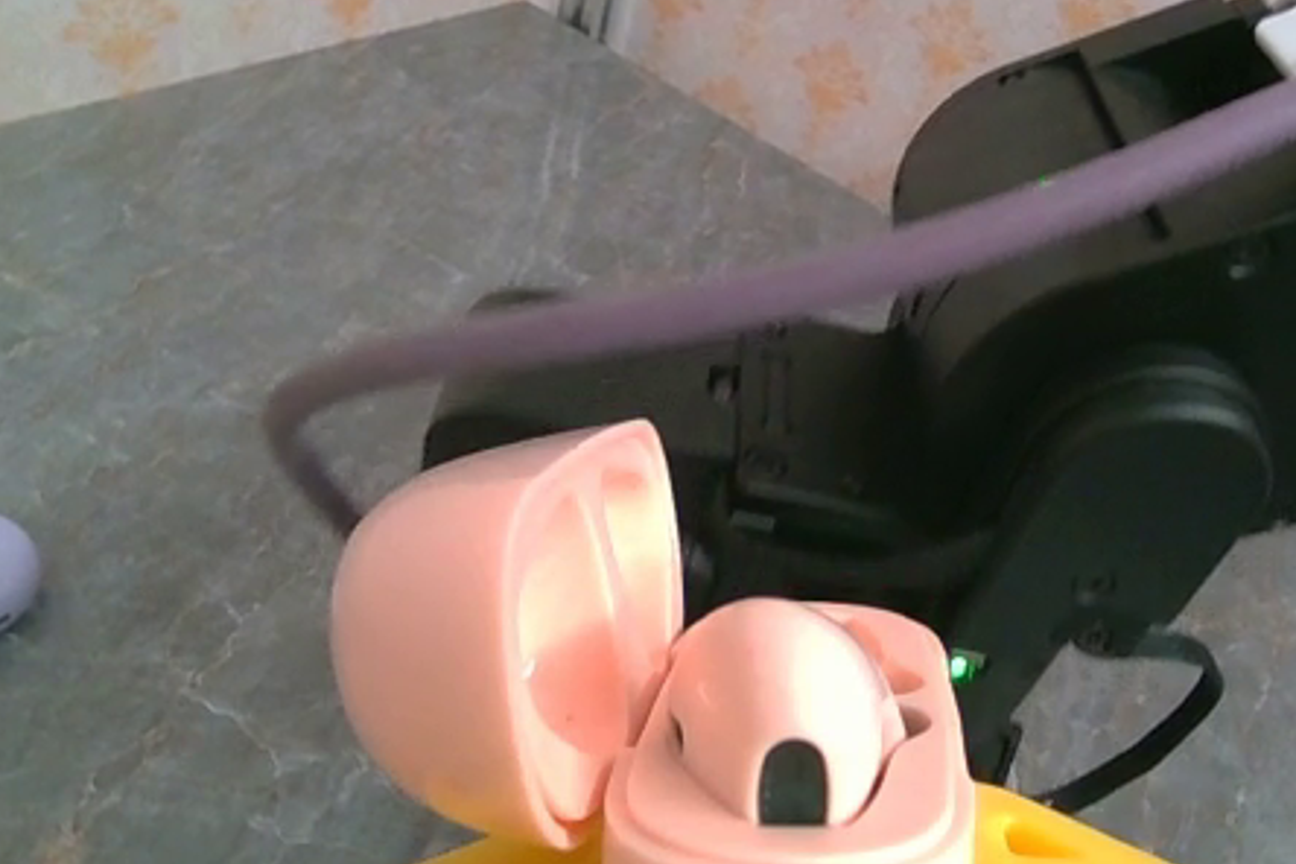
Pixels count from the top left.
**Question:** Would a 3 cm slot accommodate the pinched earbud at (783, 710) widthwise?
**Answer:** Yes.

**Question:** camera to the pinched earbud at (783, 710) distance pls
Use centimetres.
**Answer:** 6

